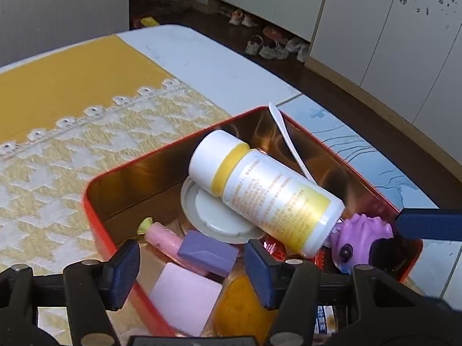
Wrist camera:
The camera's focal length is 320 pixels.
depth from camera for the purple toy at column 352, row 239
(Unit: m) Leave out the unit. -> 0.206
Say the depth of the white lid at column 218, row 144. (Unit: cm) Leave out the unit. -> 22.1
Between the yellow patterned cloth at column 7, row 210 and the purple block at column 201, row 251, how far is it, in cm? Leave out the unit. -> 17.7
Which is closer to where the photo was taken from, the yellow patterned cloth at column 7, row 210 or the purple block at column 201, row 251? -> purple block
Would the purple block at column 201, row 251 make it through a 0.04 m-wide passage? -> Yes
